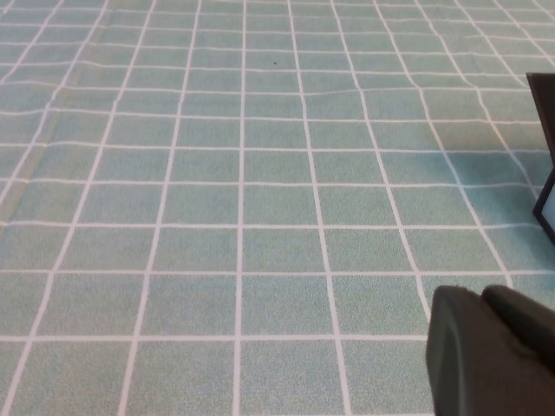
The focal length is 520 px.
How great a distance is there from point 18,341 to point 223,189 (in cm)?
14.4

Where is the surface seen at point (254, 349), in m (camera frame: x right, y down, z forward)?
(-0.009, 0.060, 0.245)

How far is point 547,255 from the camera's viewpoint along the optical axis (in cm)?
29.7

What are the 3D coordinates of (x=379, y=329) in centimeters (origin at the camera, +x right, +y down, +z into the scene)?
(5.1, 5.3, 25.6)

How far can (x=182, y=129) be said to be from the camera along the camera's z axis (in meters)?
0.38

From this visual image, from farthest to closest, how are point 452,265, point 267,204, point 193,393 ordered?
1. point 267,204
2. point 452,265
3. point 193,393

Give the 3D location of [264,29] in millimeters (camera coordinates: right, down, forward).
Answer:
(-11, -186, 514)

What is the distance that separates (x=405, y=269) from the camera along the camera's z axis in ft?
0.94

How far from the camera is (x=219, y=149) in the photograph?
364 millimetres

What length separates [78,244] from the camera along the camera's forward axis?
0.29 meters

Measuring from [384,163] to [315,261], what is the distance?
106mm

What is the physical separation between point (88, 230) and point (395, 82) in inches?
10.93

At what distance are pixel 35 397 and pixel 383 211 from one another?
0.688ft

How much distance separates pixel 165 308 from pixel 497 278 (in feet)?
0.57

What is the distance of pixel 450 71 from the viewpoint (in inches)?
18.12

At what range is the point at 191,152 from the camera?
0.36 m

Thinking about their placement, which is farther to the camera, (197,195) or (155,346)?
(197,195)

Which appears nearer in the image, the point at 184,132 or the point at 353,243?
the point at 353,243

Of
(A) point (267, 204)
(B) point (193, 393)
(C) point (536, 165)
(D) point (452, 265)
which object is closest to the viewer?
(B) point (193, 393)

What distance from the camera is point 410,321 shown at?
261mm

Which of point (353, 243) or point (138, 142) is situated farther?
point (138, 142)

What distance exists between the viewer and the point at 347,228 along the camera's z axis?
0.31 metres

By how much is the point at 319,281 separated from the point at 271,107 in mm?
178
